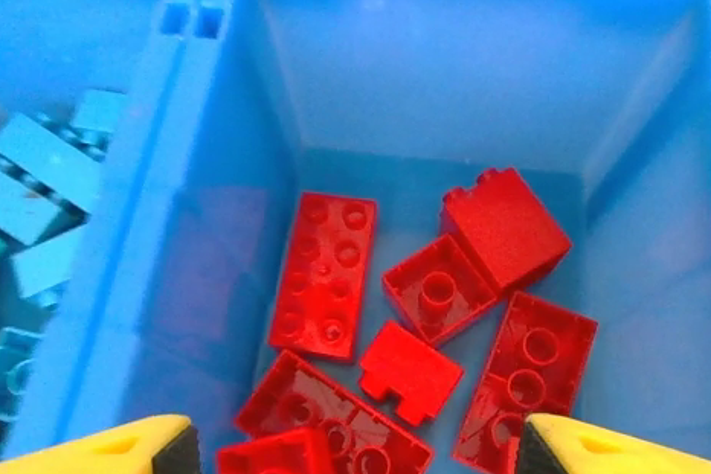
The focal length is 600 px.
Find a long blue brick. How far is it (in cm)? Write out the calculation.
Location: (32, 147)
Opposite edges: (37, 180), (64, 140)
Apparent size = √((64 - 37)² + (180 - 140)²) = 48 px
True size ≈ 2.0 cm
Depth = focal length × true size / apparent size = 600 × 2.0 / 48 = 25.0 cm
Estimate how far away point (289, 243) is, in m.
0.236
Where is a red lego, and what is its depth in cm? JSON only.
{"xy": [382, 462], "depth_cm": 19.7}
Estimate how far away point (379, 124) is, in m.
0.246
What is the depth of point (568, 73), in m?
0.200
